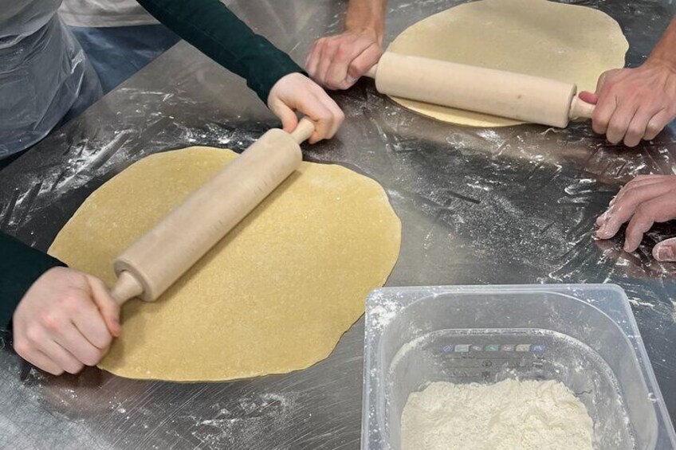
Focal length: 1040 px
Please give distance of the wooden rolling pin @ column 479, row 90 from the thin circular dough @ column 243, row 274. About 0.40 m apart.
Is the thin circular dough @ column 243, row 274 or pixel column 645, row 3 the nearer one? The thin circular dough @ column 243, row 274 is nearer.
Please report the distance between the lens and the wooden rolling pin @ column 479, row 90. 1.33 m from the camera.
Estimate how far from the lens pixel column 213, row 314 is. Pixel column 213, row 314 sits about 1.13 m away.
